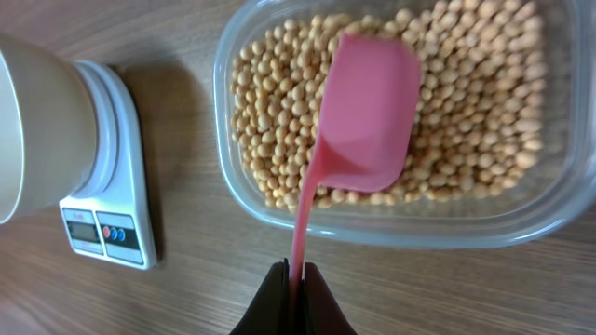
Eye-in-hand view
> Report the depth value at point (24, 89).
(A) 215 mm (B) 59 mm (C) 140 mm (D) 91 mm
(A) 215 mm
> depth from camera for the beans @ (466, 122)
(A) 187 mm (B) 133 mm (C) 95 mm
(B) 133 mm
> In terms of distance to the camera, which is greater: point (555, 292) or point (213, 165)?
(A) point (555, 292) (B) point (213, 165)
(B) point (213, 165)
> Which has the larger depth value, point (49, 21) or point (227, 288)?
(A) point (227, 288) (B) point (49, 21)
(B) point (49, 21)
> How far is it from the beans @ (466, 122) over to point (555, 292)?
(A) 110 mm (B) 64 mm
(A) 110 mm
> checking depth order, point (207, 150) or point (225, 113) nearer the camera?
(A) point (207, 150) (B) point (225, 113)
(B) point (225, 113)
